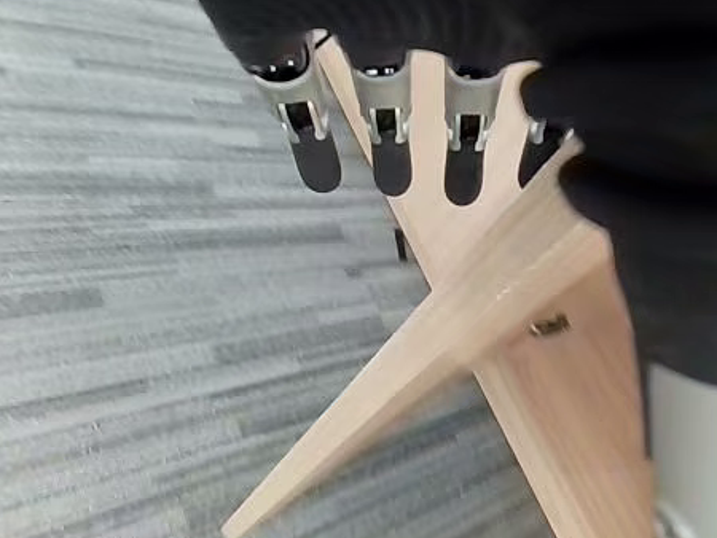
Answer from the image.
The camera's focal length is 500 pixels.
How much is the distance from the surface at (279, 408) to the surface at (48, 427)? Reply in plain English. The straight-line distance between the surface at (279, 408) and the surface at (48, 427) is 21.8 centimetres.
Give me the depth of the surface at (48, 427). Reply in plain English. The depth of the surface at (48, 427) is 49.7 centimetres.
Find the depth of the surface at (47, 317). Reply in plain English. The distance between the lens and the surface at (47, 317) is 54.1 centimetres.
